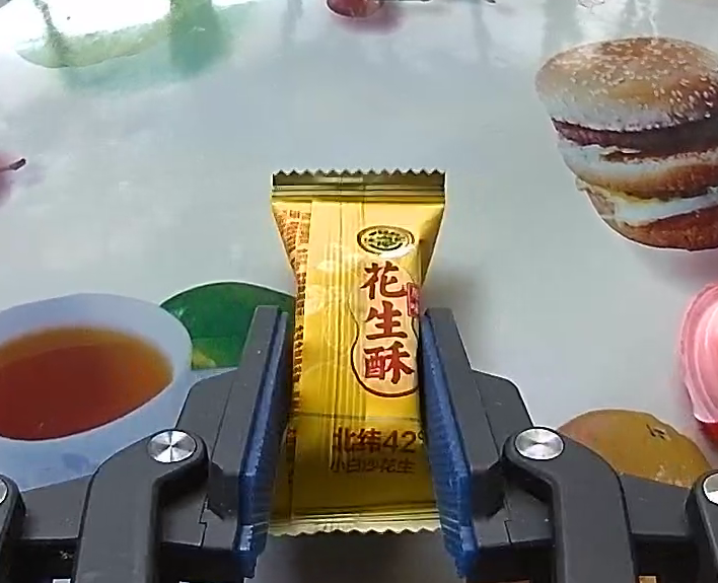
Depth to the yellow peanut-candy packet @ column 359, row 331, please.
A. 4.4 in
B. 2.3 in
A. 4.4 in
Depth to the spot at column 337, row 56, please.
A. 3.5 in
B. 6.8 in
B. 6.8 in
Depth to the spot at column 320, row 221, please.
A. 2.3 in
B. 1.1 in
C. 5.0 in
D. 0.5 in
C. 5.0 in
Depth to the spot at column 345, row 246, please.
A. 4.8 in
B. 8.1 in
A. 4.8 in
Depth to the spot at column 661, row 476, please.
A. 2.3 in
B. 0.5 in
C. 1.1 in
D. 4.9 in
D. 4.9 in
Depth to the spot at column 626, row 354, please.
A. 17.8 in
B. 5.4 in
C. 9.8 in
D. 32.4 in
B. 5.4 in
